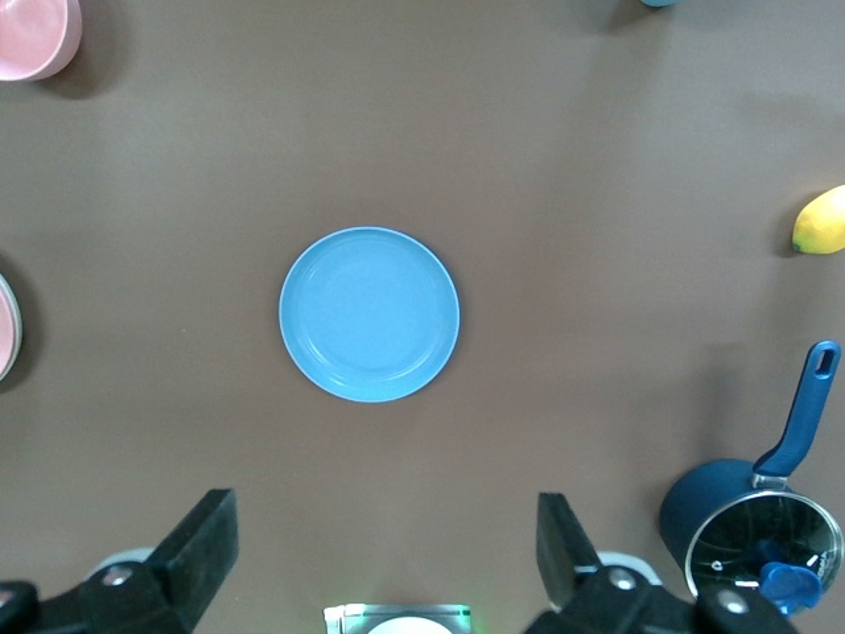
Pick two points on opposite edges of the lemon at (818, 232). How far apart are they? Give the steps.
Physical size ≈ 5.8 cm
Edge pixels: (818, 197), (818, 252)
Size in pixels = 252 − 197 = 55 px
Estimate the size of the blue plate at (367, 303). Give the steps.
Physical size ≈ 20.1 cm
Edge pixels: (279, 315), (458, 315)
Size in pixels = 458 − 279 = 179 px
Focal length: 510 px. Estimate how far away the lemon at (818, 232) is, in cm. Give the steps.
Depth = focal length × physical size / size in pixels = 510 × 5.8 / 55 = 53.8 cm
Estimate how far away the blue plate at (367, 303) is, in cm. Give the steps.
Depth = focal length × physical size / size in pixels = 510 × 20.1 / 179 = 57.3 cm
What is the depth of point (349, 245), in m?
0.56
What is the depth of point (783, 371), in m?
0.60
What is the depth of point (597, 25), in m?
0.52
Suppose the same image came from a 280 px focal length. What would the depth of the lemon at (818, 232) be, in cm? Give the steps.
Depth = focal length × physical size / size in pixels = 280 × 5.8 / 55 = 29.5 cm
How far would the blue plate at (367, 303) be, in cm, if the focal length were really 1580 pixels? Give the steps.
Depth = focal length × physical size / size in pixels = 1580 × 20.1 / 179 = 177.4 cm
